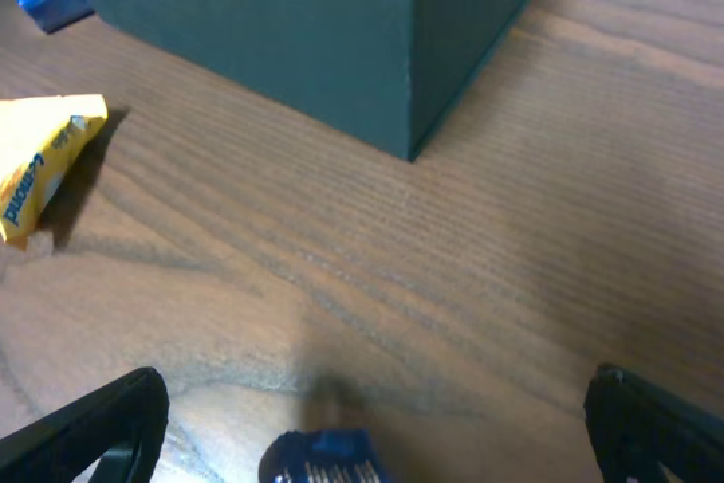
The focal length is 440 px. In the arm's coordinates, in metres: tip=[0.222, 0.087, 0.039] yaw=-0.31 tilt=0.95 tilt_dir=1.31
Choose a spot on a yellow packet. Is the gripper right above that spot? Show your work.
Yellow packet: at (18, 140)
Going straight down, the gripper lands at: (383, 427)
Gap right in the picture ≈ -0.148 m
Gap up in the picture ≈ 0.104 m
Picture right, in the arm's axes = (cos(yaw), sin(yaw)) = (cos(-0.31), sin(-0.31)) = (0.952, -0.305)
Picture up, in the arm's axes = (-sin(yaw), cos(yaw)) = (0.305, 0.952)
Move = gap right · picture right + gap up · picture up = -0.148 · (0.952, -0.305) + 0.104 · (0.305, 0.952) = (-0.109, 0.144) m
New position = tip + move = (0.222, 0.087) + (-0.109, 0.144) = (0.113, 0.231) m
Length of the move = √((-0.109)² + 0.144²) = 0.181 m
Lined up (within 0.02 m)? 0.181 ≥ 0.02, so no
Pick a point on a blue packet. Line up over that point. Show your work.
Blue packet: at (330, 456)
Going straight down, the gripper lands at: (383, 427)
Gap right in the picture ≈ -0.014 m
Gap up in the picture ≈ -0.010 m
Picture right, in the arm's axes = (cos(yaw), sin(yaw)) = (cos(-0.31), sin(-0.31)) = (0.952, -0.305)
Picture up, in the arm's axes = (-sin(yaw), cos(yaw)) = (0.305, 0.952)
Move = gap right · picture right + gap up · picture up = -0.014 · (0.952, -0.305) + (-0.010) · (0.305, 0.952) = (-0.016, -0.005) m
New position = tip + move = (0.222, 0.087) + (-0.016, -0.005) = (0.206, 0.082) m
Length of the move = √((-0.016)² + (-0.005)²) = 0.017 m
Already lined up (within 0.02 m)? 0.017 < 0.02, so yes
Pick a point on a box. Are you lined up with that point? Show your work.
Box: at (369, 62)
Going straight down, the gripper lands at: (383, 427)
Gap right in the picture ≈ -0.002 m
Gap up in the picture ≈ 0.113 m
Picture right, in the arm's axes = (cos(yaw), sin(yaw)) = (cos(-0.31), sin(-0.31)) = (0.952, -0.305)
Picture up, in the arm's axes = (-sin(yaw), cos(yaw)) = (0.305, 0.952)
Move = gap right · picture right + gap up · picture up = -0.002 · (0.952, -0.305) + 0.113 · (0.305, 0.952) = (0.033, 0.108) m
New position = tip + move = (0.222, 0.087) + (0.033, 0.108) = (0.255, 0.195) m
Length of the move = √(0.033² + 0.108²) = 0.113 m
Lined up (within 0.02 m)? 0.113 ≥ 0.02, so no
